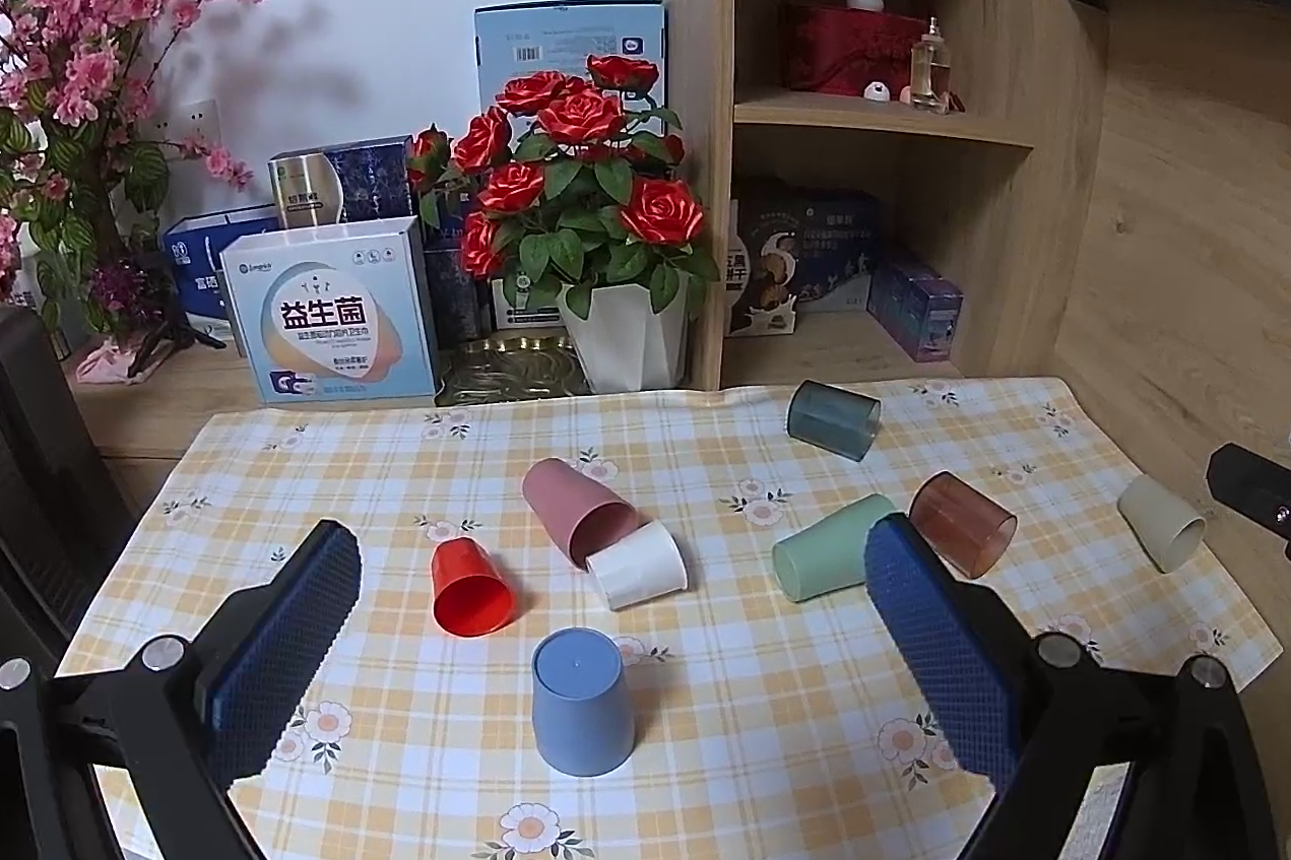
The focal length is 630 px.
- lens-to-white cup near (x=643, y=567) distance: 19 inches
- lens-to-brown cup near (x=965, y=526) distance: 19 inches
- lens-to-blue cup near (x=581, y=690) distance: 13 inches
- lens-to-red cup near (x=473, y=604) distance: 19 inches
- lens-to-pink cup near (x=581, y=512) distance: 20 inches
